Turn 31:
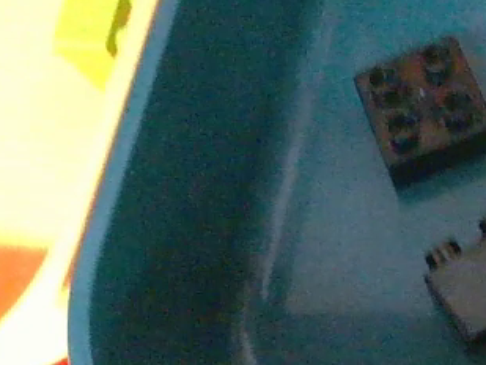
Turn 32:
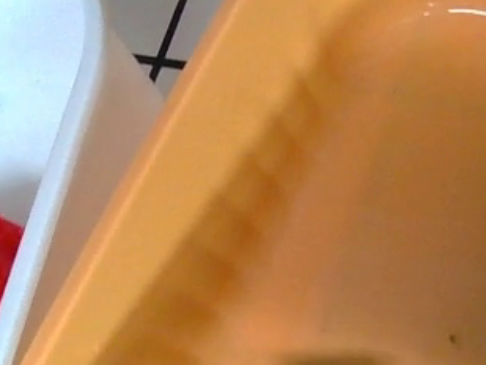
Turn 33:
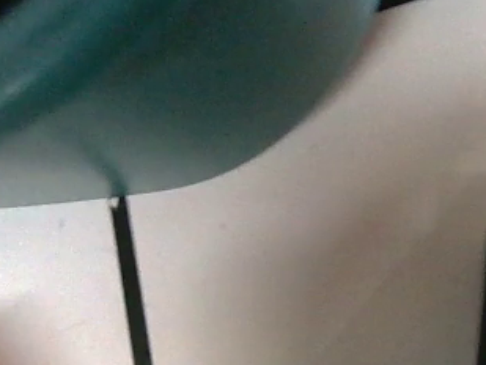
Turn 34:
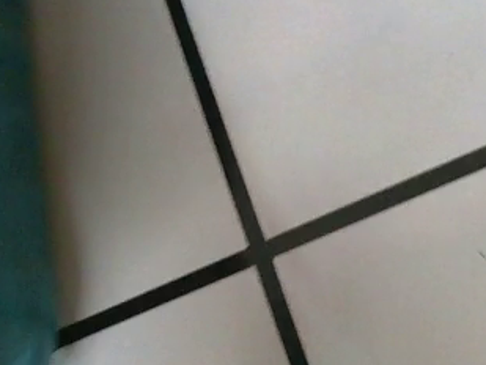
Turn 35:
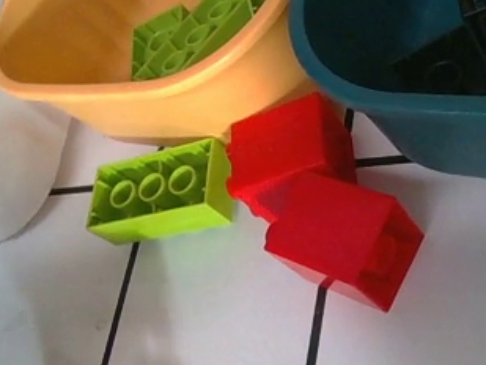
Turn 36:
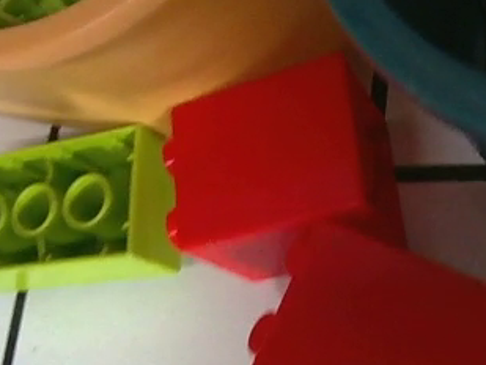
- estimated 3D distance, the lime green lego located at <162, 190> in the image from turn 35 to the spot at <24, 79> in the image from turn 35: 85 mm
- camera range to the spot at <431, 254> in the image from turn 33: 96 mm
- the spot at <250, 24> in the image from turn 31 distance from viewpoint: 184 mm
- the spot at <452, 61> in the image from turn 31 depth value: 173 mm
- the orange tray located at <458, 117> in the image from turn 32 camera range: 201 mm
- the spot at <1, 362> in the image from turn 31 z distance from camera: 144 mm
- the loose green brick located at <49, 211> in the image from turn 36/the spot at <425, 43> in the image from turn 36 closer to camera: the spot at <425, 43> in the image from turn 36
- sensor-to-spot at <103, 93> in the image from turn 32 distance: 174 mm
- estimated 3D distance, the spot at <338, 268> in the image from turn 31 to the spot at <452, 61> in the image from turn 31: 67 mm
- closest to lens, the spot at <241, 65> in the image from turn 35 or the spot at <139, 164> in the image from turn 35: the spot at <241, 65> in the image from turn 35
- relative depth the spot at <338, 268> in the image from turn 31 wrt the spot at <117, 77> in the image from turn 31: 29 mm
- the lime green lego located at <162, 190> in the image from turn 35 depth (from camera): 268 mm
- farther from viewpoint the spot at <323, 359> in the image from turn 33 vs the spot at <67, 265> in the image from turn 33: the spot at <67, 265> in the image from turn 33
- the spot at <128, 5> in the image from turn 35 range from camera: 360 mm
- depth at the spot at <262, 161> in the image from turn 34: 127 mm
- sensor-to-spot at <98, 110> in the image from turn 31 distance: 236 mm
